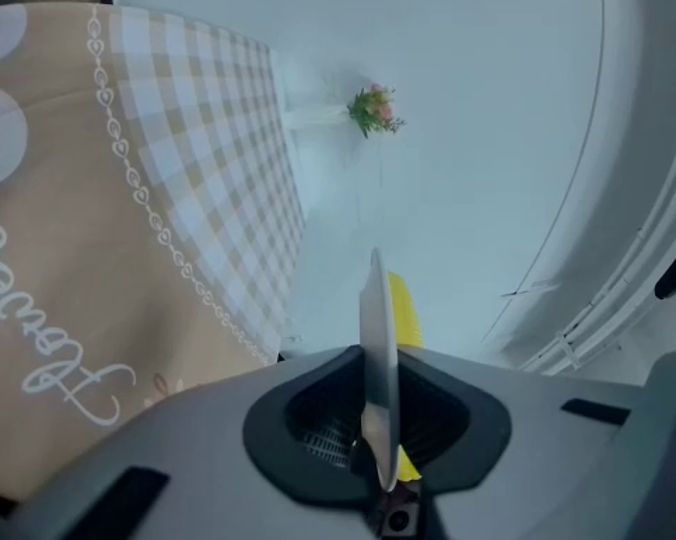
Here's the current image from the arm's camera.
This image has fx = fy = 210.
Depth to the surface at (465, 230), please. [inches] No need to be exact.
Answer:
About 37 in
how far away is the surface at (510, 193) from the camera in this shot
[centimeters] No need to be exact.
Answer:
About 78 cm
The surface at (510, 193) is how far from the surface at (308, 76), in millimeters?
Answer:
About 1015 mm
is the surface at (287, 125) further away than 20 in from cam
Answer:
Yes
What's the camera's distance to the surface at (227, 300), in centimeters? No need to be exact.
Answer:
About 27 cm
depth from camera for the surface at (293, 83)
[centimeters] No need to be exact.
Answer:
About 55 cm
